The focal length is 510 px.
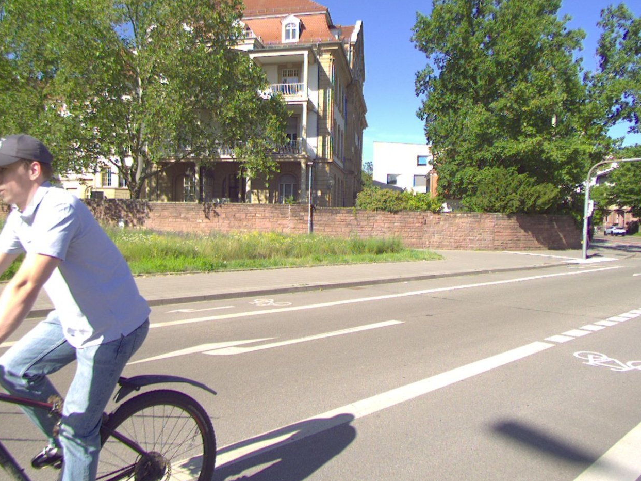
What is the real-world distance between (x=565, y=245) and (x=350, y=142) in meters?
23.2

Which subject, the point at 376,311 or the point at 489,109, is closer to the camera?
the point at 376,311

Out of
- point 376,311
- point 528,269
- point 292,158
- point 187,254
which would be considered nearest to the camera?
point 376,311

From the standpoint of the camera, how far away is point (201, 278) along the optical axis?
12345mm

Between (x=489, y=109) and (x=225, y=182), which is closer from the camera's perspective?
(x=489, y=109)

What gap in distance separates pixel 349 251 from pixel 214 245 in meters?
6.45

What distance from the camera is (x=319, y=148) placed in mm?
42363

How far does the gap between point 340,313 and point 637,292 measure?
869 centimetres

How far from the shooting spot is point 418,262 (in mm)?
19703

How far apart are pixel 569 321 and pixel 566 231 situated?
3136cm

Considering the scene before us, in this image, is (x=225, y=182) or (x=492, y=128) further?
(x=225, y=182)

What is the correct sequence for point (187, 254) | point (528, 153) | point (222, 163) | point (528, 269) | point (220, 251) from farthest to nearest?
point (222, 163), point (528, 153), point (528, 269), point (220, 251), point (187, 254)

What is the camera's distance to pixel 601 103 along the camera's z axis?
3418 cm

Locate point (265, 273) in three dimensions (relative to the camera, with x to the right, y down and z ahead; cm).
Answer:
(-154, 89, 1409)

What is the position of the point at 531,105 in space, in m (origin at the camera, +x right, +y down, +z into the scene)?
(12.84, -8.00, 33.14)

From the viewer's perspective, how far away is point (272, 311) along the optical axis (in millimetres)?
9069

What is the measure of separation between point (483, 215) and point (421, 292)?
21.7 meters

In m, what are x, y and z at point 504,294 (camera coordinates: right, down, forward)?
(4.20, 1.21, 12.50)

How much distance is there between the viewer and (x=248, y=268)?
14.9 metres

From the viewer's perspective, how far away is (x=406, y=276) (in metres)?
15.7

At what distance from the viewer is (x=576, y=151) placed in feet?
109

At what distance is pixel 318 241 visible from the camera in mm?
20618

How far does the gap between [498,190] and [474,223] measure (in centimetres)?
260
